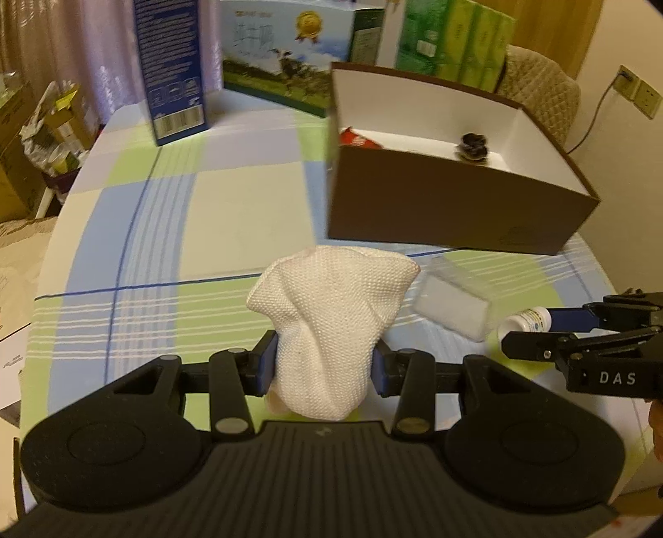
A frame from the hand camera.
How far does the spot at <320, 74> lie from the point of view of this shot? 42.0 cm.
Give me the range from the camera to the spot at <353, 137>. 40.9 cm.
I'd like the distance from the camera to the spot at <402, 117>. 45.0 cm.
What's the z-distance of the spot at <366, 377> from the camera? 12.6 cm.
Camera distance of the spot at <204, 128>? 42.9 cm.
